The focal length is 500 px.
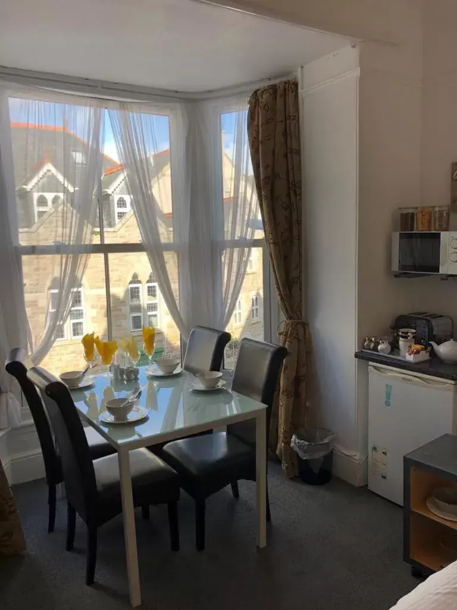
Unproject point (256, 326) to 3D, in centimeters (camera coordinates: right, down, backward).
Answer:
(21, 17, -384)

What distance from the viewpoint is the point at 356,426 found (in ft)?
9.98

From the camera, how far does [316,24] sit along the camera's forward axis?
2461 millimetres

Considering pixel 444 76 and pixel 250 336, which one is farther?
pixel 250 336

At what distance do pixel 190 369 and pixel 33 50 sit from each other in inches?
81.3

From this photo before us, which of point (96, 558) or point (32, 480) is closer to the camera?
point (96, 558)

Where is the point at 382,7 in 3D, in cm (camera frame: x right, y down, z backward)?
(84, -163, -273)

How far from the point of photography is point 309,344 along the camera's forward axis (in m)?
3.27

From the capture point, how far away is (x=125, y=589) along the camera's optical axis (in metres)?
2.20

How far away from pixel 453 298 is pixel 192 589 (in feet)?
7.06

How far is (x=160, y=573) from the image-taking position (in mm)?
2293

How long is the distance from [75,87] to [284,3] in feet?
4.98

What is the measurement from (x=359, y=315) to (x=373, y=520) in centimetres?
113

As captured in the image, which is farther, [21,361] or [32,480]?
[32,480]

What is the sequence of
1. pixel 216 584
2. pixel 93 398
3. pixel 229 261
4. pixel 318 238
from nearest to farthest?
1. pixel 216 584
2. pixel 93 398
3. pixel 318 238
4. pixel 229 261

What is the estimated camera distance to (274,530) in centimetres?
261

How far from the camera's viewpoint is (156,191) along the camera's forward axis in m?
3.58

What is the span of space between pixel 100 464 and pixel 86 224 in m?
1.62

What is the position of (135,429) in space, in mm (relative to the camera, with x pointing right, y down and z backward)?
(-399, 538, -2156)

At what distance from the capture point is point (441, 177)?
9.80ft

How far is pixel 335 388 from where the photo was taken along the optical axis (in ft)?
10.4

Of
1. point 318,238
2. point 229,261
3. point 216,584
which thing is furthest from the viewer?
point 229,261

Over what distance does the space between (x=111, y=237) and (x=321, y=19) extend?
1875mm
